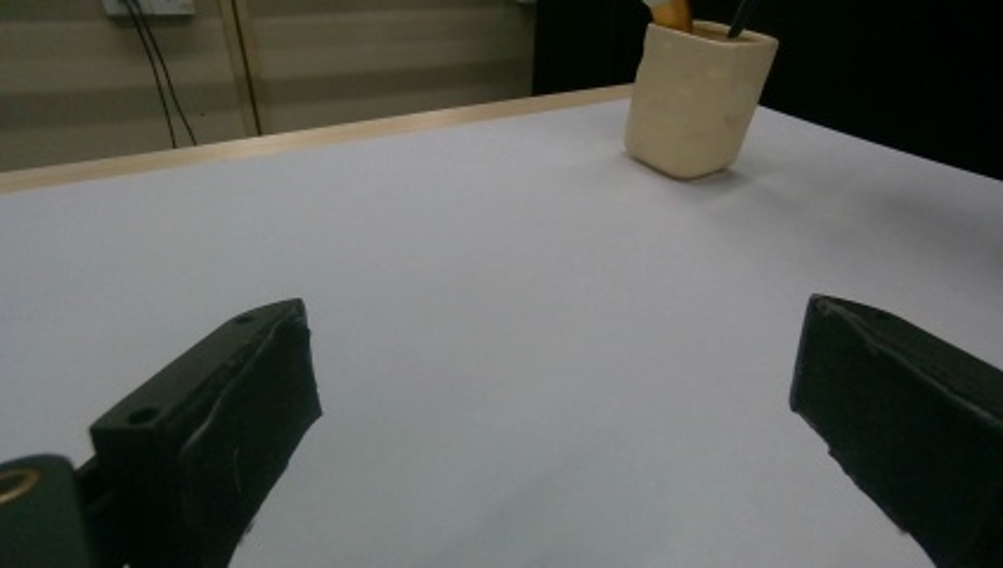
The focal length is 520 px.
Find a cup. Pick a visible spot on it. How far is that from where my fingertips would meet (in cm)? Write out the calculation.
Where the fingertips would meet: at (545, 318), depth ≈ 11.4 cm
Cup: at (696, 100), depth ≈ 38.9 cm
Forward = object depth - fingertip depth = 38.9 - 11.4 = 27.5 cm
Right of the fingertips ≈ 13.8 cm
Down from the fingertips ≈ -14.8 cm
Distance = sqrt(forward^2 + right^2 + down^2) = sqrt(27.5^2 + 13.8^2 + (-14.8)^2) = 34.1 cm
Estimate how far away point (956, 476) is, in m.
0.063
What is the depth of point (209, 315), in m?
0.251
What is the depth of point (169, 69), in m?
1.208
